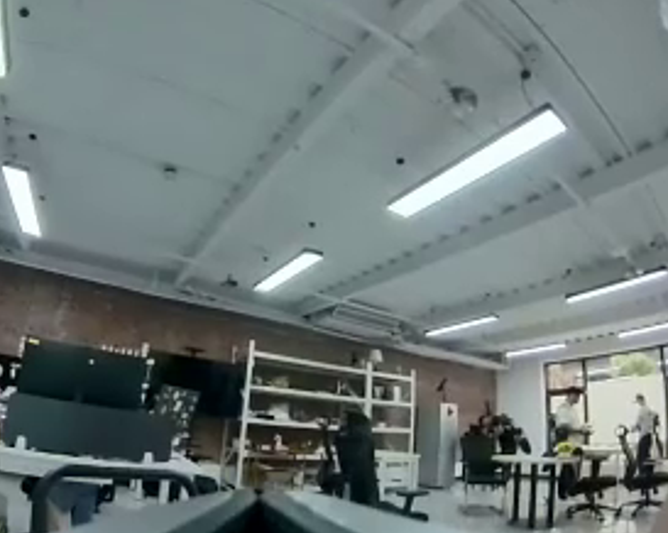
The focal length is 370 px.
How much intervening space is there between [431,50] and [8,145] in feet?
9.876

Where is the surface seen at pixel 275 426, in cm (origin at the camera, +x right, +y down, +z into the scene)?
(-69.2, 199.8, 427.8)

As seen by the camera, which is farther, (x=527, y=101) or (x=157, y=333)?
(x=157, y=333)

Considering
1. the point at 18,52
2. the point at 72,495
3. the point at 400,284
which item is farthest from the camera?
the point at 400,284

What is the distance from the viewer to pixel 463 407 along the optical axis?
551.5 cm

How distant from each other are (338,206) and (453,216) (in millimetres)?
1041

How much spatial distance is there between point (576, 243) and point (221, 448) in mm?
4648

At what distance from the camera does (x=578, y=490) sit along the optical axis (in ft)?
11.703

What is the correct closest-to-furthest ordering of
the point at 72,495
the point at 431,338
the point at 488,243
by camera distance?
1. the point at 72,495
2. the point at 488,243
3. the point at 431,338

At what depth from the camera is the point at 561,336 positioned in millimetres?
4931

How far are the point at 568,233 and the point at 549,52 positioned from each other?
2.176m

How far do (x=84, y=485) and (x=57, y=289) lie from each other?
9.670 feet

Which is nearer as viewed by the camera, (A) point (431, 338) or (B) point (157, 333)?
(B) point (157, 333)

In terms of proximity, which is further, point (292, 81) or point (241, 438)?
point (241, 438)

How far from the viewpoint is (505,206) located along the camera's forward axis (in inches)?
125.32

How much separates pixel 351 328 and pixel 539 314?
265.3 cm

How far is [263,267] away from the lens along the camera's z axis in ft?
14.264

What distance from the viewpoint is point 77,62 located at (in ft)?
5.549

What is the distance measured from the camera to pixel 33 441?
3.764 feet

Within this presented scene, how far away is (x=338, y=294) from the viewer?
15.311 ft

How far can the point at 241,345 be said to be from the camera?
4.532 metres

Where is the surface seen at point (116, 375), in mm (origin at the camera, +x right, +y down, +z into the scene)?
(-1035, 513, 1516)

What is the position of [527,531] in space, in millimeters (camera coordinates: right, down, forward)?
(2040, 2536, 3016)
